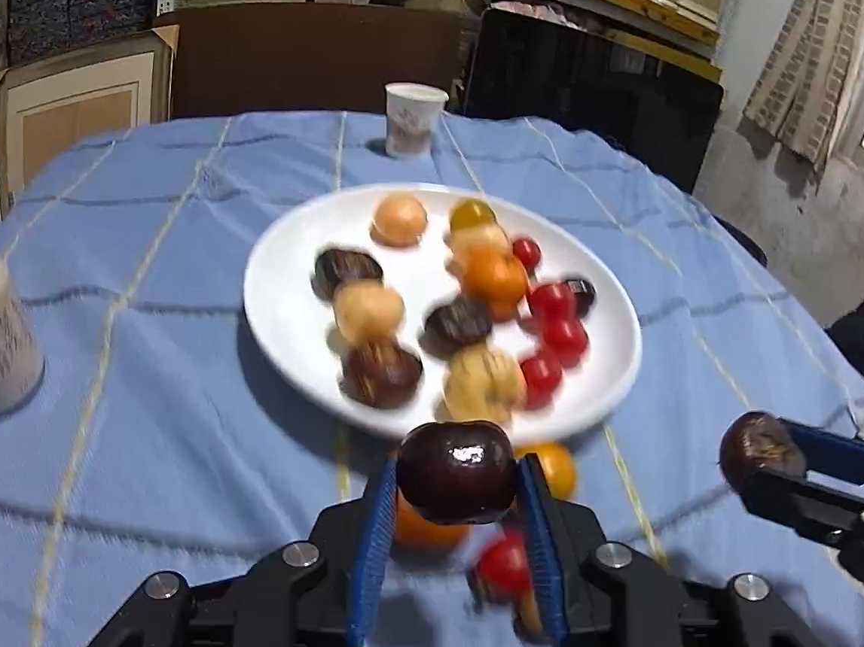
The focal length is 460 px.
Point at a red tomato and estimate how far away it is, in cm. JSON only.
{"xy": [564, 338], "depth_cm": 27.8}
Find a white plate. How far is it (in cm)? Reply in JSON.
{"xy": [288, 318], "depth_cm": 26.1}
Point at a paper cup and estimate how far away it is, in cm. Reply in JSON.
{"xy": [413, 107], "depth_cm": 46.3}
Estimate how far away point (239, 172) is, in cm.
42.2
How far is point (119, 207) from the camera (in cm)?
34.5
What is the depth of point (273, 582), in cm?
6.8
